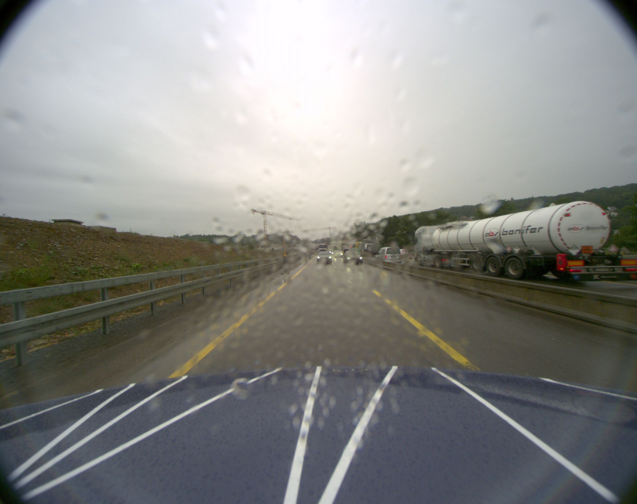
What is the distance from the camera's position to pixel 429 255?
64.5 ft

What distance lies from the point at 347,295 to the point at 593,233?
358 inches

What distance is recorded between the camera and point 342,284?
1094cm

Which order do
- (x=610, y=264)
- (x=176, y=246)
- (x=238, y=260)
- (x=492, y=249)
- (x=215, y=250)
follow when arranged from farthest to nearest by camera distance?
(x=238, y=260) > (x=215, y=250) > (x=176, y=246) > (x=492, y=249) > (x=610, y=264)

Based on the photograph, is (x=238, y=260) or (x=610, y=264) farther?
(x=238, y=260)

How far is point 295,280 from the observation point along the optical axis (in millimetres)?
13064

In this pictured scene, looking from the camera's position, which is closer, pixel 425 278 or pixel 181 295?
pixel 181 295

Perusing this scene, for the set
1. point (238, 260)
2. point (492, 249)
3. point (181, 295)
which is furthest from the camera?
point (238, 260)

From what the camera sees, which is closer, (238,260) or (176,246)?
(176,246)

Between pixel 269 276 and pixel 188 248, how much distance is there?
10994 mm

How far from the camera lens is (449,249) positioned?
16796 mm

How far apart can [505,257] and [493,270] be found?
1.18 m

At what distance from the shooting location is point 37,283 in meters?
8.05

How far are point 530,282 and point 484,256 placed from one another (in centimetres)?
306

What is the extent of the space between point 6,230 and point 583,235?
23.3 metres

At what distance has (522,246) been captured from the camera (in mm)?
10499

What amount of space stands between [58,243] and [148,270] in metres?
3.89

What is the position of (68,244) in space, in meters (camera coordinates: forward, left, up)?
(11.46, 12.88, 0.54)

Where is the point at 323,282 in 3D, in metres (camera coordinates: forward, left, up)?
(11.97, -0.17, -1.48)

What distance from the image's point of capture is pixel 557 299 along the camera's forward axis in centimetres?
494

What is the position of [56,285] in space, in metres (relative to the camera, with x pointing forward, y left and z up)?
(8.81, 10.36, -1.22)

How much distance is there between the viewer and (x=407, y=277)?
1292 cm

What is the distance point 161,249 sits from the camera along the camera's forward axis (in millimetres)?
17519
